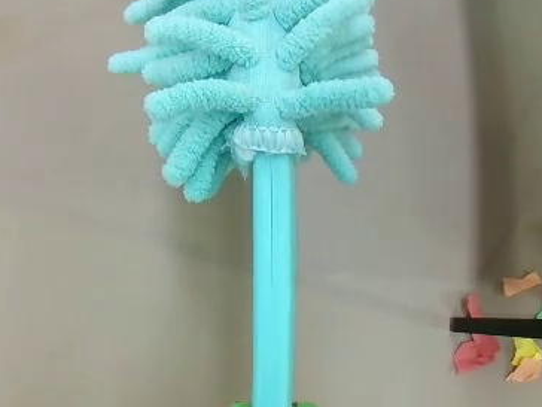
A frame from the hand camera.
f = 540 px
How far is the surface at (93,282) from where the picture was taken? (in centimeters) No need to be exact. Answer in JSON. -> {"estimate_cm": 36}
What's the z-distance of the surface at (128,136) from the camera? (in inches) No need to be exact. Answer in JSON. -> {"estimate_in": 15}
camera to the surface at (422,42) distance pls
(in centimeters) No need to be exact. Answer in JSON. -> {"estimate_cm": 42}
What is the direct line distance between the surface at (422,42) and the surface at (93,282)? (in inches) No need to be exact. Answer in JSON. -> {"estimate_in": 13}
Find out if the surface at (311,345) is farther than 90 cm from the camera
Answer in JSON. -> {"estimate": false}
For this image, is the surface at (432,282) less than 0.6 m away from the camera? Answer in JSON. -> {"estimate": true}
